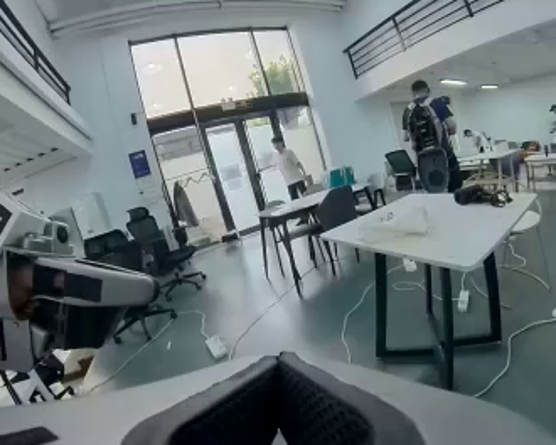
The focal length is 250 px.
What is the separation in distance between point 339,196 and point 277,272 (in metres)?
1.207

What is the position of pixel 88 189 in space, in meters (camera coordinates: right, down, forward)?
(-3.270, -0.578, 3.809)

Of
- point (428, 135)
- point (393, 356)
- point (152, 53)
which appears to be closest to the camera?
point (393, 356)

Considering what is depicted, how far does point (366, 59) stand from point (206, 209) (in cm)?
505.7

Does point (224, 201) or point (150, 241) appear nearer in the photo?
point (150, 241)

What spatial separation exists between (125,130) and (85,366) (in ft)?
12.486

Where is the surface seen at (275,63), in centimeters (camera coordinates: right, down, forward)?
(-6.7, -369.4, 536.5)

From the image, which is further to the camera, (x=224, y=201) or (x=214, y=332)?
(x=224, y=201)

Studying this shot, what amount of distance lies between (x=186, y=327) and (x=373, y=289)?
167.9cm

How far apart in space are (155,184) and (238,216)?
172.7 cm

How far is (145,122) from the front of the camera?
418.7 centimetres

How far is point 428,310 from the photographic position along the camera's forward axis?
55.10 inches

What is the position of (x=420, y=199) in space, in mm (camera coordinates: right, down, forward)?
(758, -124, 1249)

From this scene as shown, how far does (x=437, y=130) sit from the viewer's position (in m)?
2.305

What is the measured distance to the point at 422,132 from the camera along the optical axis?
2446 millimetres

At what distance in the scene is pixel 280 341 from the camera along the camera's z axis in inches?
65.30

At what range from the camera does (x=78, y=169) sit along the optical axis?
12.208 feet

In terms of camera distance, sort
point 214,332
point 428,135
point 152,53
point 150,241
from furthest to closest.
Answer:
point 152,53
point 150,241
point 428,135
point 214,332

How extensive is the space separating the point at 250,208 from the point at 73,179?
3377 mm

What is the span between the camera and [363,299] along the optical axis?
6.109 ft

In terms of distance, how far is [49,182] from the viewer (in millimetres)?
3508

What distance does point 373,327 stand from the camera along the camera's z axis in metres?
1.511

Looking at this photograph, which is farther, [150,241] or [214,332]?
[150,241]
